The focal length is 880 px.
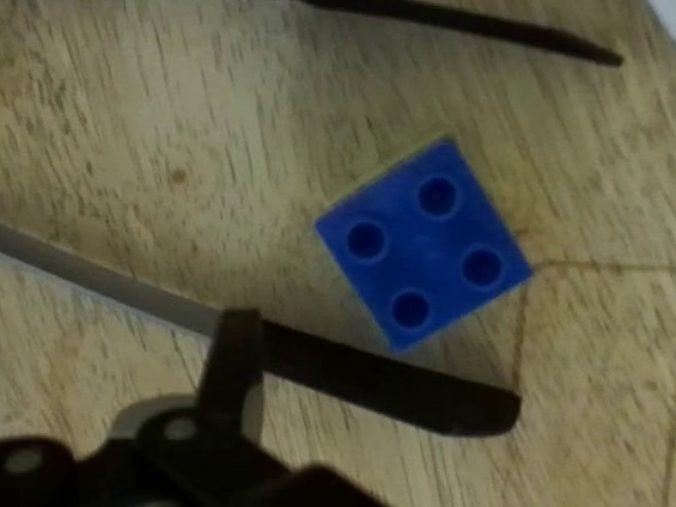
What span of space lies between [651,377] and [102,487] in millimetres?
146

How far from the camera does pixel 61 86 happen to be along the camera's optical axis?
0.210 m

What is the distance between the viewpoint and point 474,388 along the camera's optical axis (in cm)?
21.1

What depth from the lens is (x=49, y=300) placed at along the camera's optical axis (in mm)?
222

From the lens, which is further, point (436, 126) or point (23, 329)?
point (23, 329)

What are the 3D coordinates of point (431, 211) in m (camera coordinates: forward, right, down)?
(0.167, 0.018, -0.008)

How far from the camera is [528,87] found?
0.201 m

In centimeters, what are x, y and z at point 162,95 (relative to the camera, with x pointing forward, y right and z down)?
(20.9, -4.2, -3.8)

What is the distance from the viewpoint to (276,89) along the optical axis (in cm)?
20.6

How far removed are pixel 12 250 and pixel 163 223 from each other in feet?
0.121

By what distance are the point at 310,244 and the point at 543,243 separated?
56 mm

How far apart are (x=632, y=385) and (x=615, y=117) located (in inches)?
2.55

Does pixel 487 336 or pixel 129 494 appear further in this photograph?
pixel 487 336

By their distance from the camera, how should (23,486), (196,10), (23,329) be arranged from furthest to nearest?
(23,329) → (196,10) → (23,486)

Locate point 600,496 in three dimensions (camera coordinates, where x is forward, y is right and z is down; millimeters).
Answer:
(220, 65, 61)

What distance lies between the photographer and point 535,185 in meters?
0.205

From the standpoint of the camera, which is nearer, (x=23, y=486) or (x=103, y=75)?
(x=23, y=486)

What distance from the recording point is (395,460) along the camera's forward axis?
222 mm

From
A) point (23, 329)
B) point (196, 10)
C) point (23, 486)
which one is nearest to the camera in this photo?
point (23, 486)

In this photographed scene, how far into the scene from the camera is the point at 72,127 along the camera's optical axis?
212mm

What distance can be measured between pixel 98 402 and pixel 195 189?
62mm

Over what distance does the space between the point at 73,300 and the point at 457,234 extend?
106 millimetres

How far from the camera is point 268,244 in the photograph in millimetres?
214
